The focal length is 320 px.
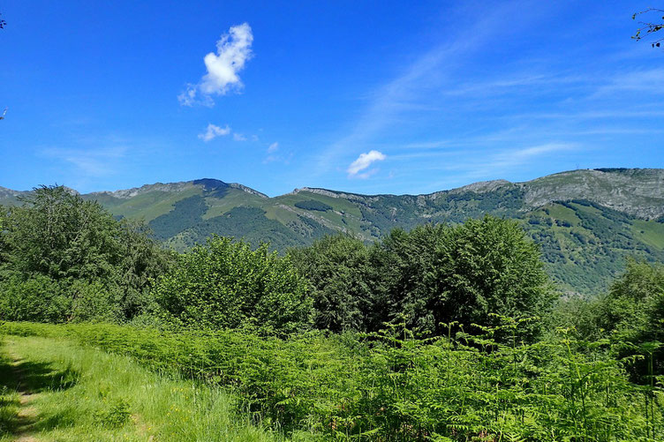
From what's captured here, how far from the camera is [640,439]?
9.20 feet

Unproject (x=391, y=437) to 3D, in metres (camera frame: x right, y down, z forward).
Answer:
(0.89, 3.22, 4.76)

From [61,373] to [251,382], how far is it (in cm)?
609

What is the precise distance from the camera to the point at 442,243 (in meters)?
30.0

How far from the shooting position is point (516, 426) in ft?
10.6

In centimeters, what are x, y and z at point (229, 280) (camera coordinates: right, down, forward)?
(-661, 386, 2055)

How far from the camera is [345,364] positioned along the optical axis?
697 cm

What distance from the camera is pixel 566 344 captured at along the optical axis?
348 cm

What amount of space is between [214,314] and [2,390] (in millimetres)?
11953

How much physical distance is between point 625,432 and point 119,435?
660cm

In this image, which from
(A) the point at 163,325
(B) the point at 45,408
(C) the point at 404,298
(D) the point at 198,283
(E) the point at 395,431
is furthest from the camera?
(C) the point at 404,298

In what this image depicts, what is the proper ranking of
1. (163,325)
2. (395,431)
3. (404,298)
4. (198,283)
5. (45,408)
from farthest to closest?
(404,298) > (198,283) > (163,325) > (45,408) > (395,431)

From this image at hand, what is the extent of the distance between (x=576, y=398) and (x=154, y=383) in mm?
8564

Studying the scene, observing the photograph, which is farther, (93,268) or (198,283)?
(93,268)

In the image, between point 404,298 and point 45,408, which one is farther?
point 404,298

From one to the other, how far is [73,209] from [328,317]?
32.5 m

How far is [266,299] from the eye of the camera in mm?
20672

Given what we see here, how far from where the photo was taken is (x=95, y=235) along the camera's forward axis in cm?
3772

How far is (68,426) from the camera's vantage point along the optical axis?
5.43 metres

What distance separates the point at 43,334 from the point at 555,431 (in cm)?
2504

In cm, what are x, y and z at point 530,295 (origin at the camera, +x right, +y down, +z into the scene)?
(1472, 551, 2373)

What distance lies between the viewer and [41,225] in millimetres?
34625
